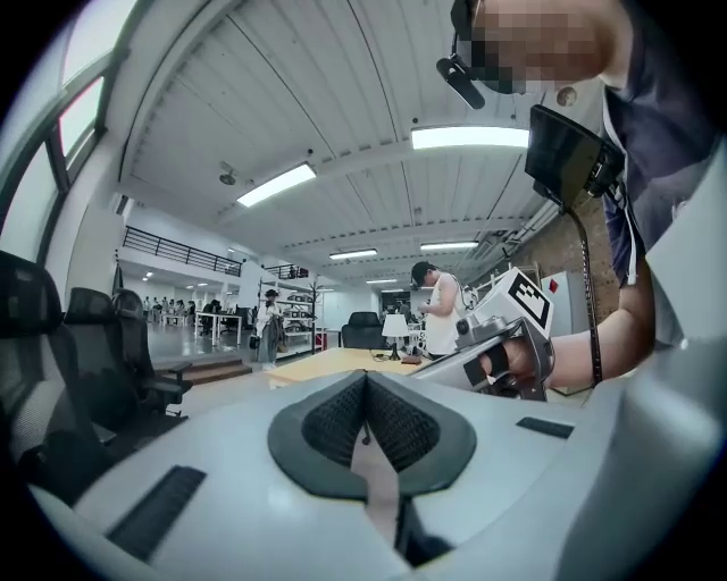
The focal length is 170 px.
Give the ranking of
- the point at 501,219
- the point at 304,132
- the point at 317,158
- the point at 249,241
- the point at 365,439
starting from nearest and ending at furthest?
the point at 365,439
the point at 304,132
the point at 317,158
the point at 501,219
the point at 249,241

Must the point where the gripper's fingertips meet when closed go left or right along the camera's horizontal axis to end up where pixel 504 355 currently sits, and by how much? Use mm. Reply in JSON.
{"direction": "right", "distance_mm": 115}

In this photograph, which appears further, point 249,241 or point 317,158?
point 249,241

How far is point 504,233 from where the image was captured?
9.807 ft

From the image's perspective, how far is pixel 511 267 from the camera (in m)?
2.620

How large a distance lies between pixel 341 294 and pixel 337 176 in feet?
11.996

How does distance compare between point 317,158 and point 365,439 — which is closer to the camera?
point 365,439

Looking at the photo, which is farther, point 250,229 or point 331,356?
point 250,229

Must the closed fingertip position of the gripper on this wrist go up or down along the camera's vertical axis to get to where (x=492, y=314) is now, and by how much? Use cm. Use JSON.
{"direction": "up", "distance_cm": 2.4}

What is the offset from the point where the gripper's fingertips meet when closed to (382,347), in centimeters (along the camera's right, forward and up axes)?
(19.2, 162.8, -57.9)

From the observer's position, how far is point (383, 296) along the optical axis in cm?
496.8

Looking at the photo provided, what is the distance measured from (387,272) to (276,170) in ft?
11.961

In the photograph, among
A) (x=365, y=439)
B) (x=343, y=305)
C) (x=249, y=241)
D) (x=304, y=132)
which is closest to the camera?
(x=365, y=439)

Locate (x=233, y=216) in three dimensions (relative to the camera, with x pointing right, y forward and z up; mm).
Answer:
(-2154, 2335, 1193)

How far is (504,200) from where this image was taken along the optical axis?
7.235ft

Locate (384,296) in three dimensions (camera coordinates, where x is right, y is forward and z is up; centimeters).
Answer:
(62.1, 495.5, -26.2)

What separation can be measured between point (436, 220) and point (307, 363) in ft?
10.623

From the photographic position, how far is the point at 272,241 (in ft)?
12.522

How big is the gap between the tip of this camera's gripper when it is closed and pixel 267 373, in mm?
1065

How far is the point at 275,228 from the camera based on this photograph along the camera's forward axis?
3.247 m

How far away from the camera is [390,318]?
1342 millimetres

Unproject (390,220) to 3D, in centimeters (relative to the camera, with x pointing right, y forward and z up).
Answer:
(51.6, 313.5, 128.5)

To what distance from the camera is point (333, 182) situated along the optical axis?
213.3 cm

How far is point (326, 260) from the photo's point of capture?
15.012 ft

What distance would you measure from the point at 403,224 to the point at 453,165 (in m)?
1.575

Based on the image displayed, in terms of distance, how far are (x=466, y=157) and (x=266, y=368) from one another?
4516 mm

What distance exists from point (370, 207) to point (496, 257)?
3581mm
